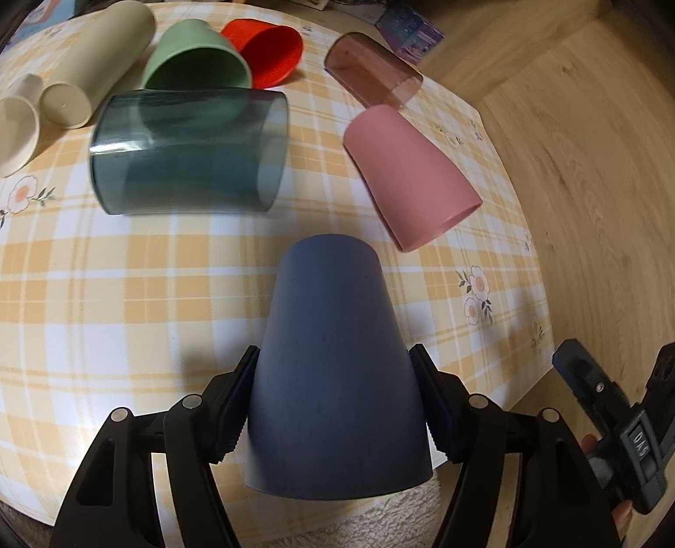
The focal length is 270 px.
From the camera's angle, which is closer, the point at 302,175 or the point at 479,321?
the point at 302,175

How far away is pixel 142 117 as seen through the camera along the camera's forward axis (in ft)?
0.251

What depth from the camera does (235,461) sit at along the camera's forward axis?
110 millimetres

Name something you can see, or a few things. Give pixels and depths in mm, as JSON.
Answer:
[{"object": "teal cup", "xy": [188, 158], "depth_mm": 92}, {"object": "blue cup", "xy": [337, 381], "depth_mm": 76}, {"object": "pink cup", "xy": [411, 176], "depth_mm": 164}]

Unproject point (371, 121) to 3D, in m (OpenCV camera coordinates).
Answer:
(0.025, -0.113, 0.176)

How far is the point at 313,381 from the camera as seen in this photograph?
0.077 m

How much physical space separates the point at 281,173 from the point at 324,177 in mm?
87

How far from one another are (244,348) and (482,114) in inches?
25.96

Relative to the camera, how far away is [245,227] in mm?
153

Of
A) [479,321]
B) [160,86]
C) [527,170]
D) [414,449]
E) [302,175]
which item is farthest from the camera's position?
[527,170]

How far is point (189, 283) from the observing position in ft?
0.421

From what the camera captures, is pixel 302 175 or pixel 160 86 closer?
pixel 160 86

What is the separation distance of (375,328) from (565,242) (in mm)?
479

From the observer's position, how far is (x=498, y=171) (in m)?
0.418

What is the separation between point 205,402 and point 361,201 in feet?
0.577

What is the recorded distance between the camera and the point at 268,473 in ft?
0.206

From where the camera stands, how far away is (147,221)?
0.405 ft

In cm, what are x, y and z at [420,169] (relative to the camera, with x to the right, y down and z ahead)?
(5.5, -6.9, 16.3)
